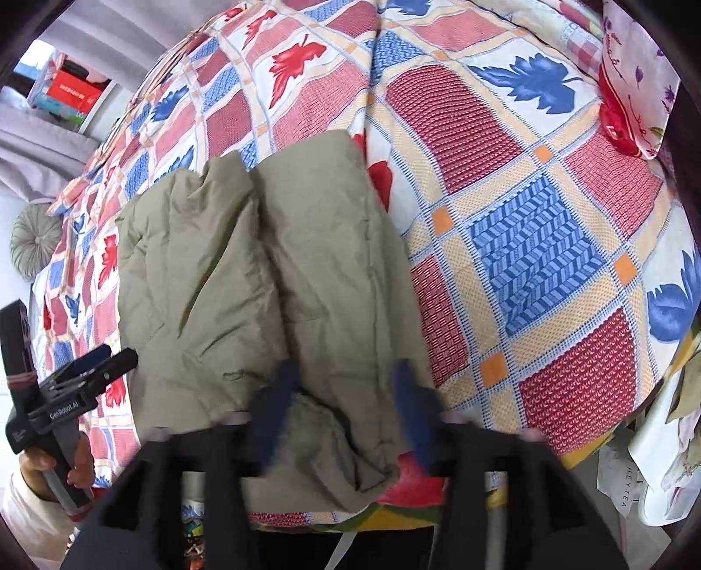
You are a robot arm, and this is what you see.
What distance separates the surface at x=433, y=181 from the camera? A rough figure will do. In camera coordinates, the surface at x=433, y=181 has a depth of 0.18 meters.
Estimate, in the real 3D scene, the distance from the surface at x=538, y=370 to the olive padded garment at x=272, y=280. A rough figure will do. The 3D distance between the surface at x=538, y=370 and the olive padded garment at x=272, y=280 comes to 0.17 meters.
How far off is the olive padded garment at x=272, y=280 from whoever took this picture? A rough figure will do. The olive padded garment at x=272, y=280 sits 0.14 meters from the camera.
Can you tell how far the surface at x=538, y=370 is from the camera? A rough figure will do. Along the camera's viewing axis, the surface at x=538, y=370 is 0.13 meters out.
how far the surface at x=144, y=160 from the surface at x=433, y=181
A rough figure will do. The surface at x=144, y=160 and the surface at x=433, y=181 sit about 0.66 meters from each other.
